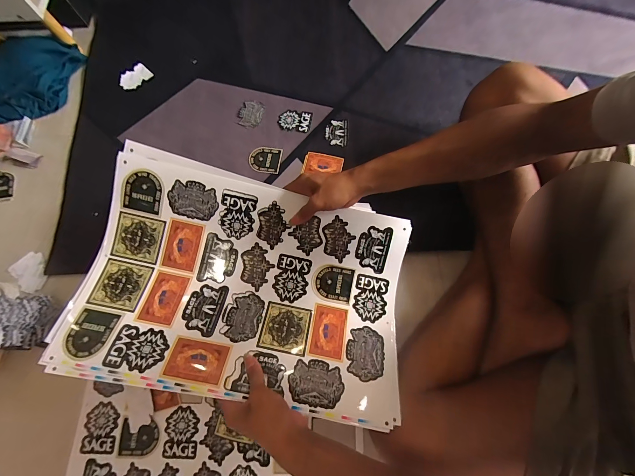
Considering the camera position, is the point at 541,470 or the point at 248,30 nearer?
the point at 541,470

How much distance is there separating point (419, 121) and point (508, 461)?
0.602 m

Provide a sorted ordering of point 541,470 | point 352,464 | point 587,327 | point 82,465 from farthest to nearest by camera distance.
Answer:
point 82,465 → point 587,327 → point 541,470 → point 352,464

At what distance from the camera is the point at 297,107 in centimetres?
62.2

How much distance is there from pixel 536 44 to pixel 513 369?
2.461 ft

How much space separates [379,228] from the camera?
1.528 ft

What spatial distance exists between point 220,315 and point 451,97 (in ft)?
2.173

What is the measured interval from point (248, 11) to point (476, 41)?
550 millimetres

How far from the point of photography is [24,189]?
0.577m

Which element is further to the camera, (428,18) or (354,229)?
(428,18)

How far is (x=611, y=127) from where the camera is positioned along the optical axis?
0.265 m

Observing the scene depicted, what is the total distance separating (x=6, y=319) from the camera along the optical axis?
43.6 cm

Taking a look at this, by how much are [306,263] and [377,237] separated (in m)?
0.129

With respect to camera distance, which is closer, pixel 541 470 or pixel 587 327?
pixel 541 470

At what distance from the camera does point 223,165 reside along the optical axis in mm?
597

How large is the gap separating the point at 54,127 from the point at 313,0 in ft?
2.208

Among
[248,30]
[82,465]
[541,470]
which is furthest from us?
[248,30]

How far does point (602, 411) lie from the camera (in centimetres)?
33.8

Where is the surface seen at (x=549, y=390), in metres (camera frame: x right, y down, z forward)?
(0.306, 0.201, 0.362)

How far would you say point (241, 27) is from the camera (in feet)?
2.078

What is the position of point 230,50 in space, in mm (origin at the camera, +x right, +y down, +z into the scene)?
(-200, -432, 631)

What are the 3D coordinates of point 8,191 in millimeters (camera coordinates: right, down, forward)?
(-650, -98, 576)

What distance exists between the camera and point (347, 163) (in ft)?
2.011
